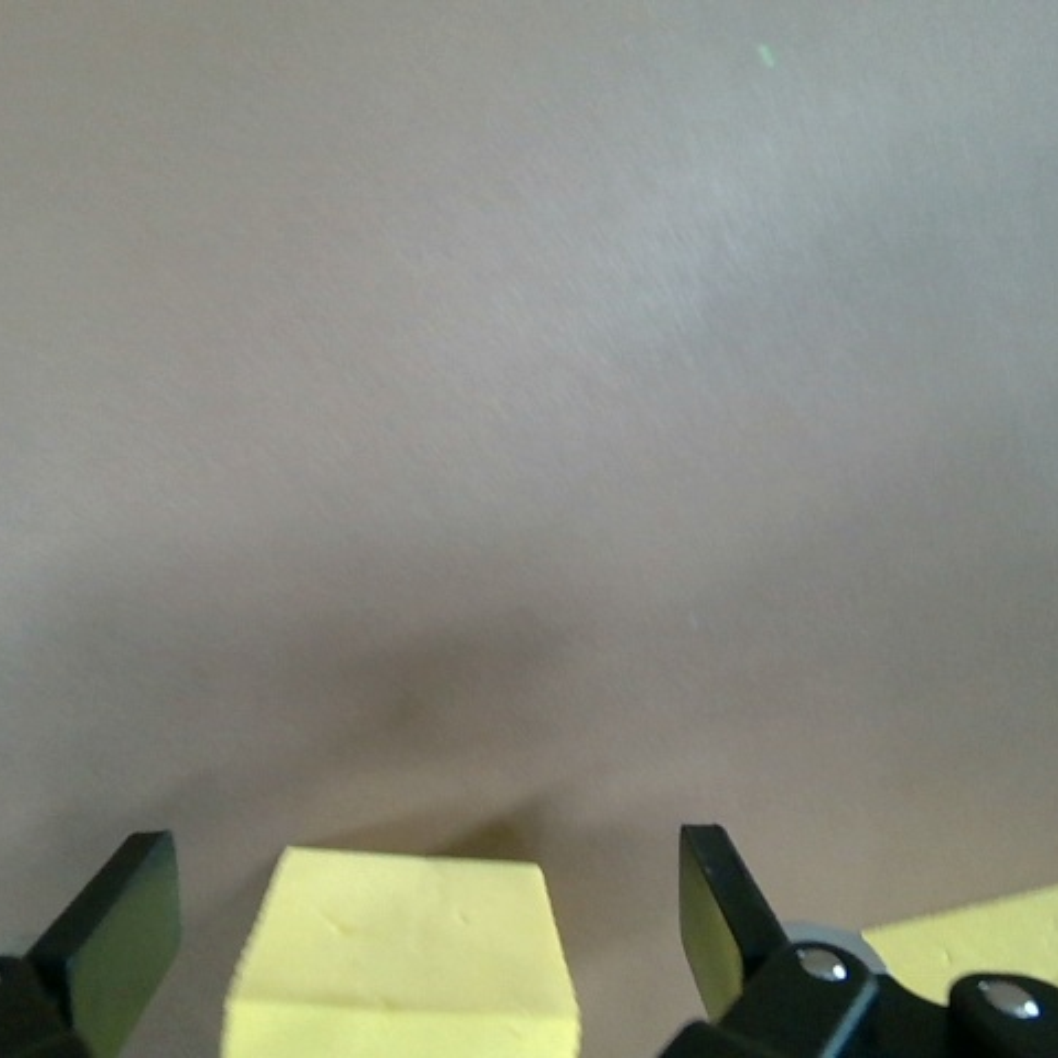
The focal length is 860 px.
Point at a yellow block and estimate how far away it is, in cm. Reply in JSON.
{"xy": [380, 957], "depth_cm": 16.4}
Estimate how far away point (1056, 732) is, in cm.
21.1
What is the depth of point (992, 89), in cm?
19.5
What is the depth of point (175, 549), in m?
0.196
